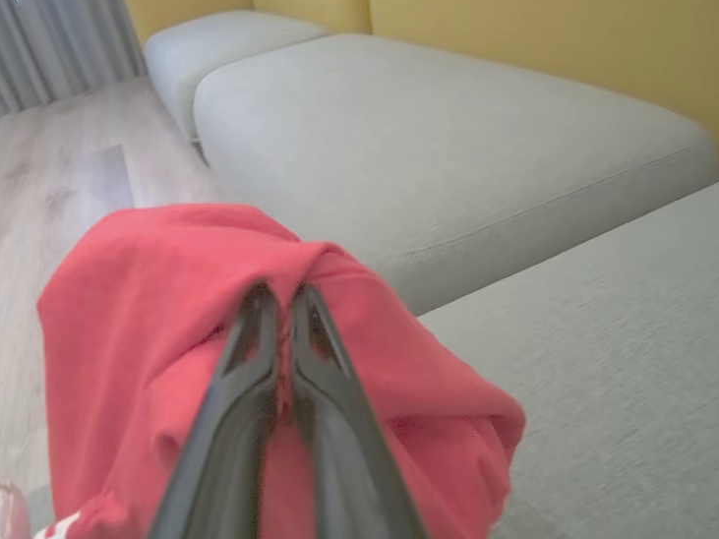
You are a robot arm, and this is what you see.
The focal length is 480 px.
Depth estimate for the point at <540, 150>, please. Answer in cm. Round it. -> 65 cm.
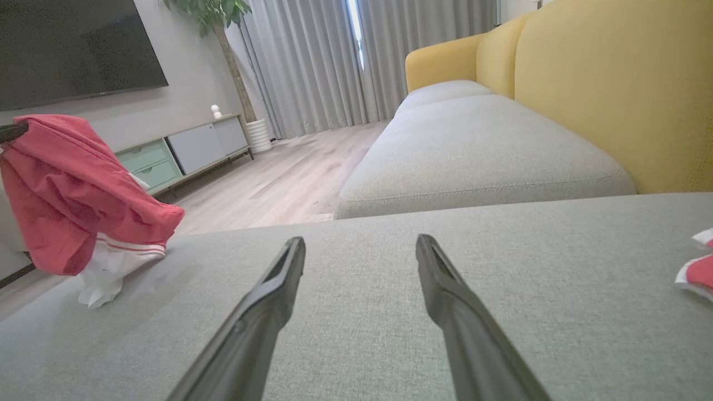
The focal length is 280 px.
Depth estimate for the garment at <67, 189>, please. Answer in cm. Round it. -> 27 cm.
